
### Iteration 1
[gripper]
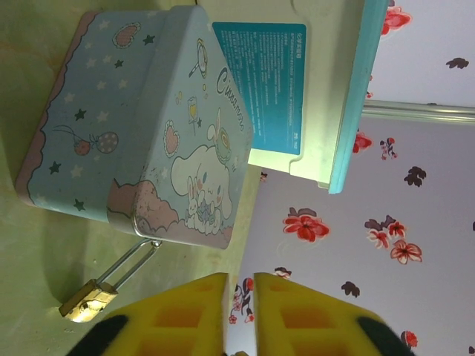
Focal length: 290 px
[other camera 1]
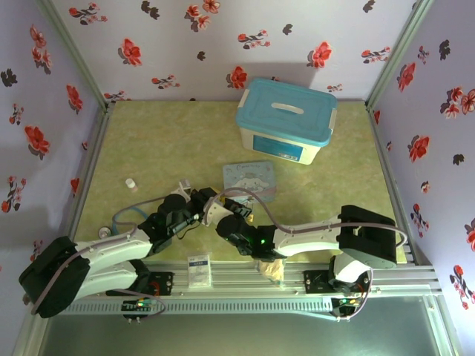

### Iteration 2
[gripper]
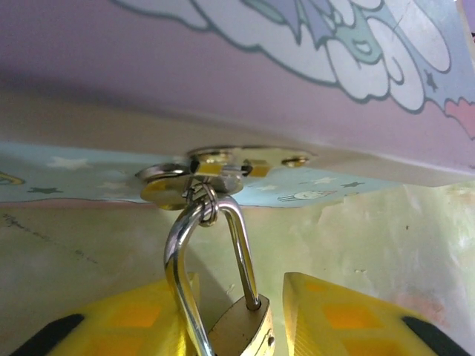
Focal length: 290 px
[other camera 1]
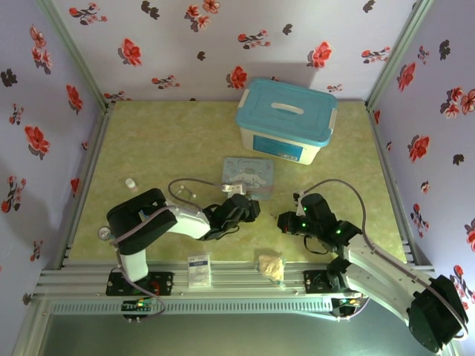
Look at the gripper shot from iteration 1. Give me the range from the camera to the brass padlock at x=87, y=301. 18.9 cm
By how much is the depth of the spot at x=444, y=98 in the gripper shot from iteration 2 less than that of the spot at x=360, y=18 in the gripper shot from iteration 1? 17.6 cm
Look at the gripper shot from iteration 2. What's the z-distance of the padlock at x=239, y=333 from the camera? 8.1 cm
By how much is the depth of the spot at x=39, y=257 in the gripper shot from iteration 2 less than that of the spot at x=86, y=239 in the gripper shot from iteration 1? 12.6 cm
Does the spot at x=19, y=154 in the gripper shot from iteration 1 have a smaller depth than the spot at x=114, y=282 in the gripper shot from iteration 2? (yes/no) no
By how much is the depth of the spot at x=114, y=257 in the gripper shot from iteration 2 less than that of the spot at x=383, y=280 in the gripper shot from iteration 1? 60.1 cm
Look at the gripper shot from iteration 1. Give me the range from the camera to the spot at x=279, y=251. 75.6 cm
